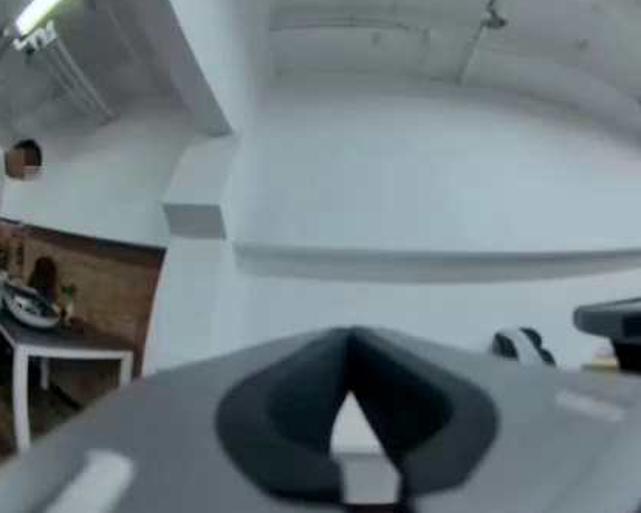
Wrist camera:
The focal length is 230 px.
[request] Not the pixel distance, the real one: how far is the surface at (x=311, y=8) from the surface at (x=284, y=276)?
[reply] 2.08 m
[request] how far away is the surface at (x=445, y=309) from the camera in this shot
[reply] 1.21 m
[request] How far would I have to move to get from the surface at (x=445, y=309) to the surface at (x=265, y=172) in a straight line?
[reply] 1.34 m
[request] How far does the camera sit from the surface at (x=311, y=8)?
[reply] 1.24 m
